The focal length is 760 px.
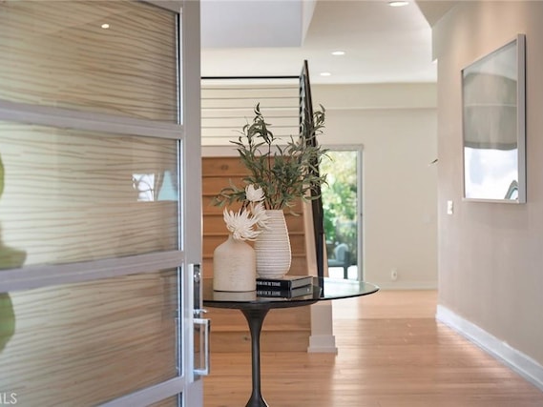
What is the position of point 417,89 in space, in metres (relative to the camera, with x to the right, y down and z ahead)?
(1.97, -1.55, 10.24)

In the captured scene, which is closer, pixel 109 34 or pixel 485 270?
pixel 109 34

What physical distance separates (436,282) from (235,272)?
7.66 metres

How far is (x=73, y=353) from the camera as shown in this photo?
172 cm

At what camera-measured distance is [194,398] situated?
202 cm

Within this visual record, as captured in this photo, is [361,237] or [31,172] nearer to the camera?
[31,172]

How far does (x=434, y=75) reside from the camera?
9730 mm

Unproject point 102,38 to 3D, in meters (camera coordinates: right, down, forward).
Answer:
(-0.40, -0.39, 1.78)

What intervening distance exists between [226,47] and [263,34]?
0.38 metres

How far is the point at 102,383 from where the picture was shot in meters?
1.79

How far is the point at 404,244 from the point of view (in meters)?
10.3

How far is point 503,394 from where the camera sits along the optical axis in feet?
14.6

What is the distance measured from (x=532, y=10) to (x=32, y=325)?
13.2 ft

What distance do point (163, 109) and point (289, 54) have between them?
6338mm

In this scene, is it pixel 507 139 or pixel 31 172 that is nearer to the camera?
pixel 31 172

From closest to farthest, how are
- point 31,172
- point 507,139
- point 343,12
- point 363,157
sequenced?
point 31,172 → point 507,139 → point 343,12 → point 363,157

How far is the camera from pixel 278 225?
10.6ft

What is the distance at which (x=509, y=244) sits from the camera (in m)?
5.19

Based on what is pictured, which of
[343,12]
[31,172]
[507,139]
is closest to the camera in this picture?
[31,172]

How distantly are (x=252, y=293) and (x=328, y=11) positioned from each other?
381cm

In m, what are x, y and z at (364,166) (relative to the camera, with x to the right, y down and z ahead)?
(1.26, -0.51, 10.33)

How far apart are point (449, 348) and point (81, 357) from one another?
451 centimetres

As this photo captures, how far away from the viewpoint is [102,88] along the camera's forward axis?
5.80ft
